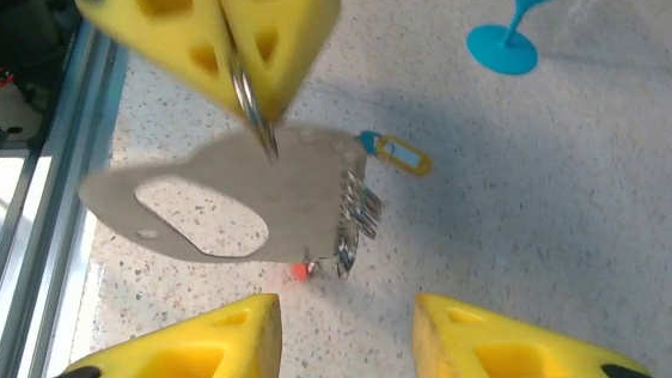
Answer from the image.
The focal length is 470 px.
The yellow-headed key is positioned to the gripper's right.
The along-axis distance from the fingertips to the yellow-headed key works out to 27.2 centimetres.
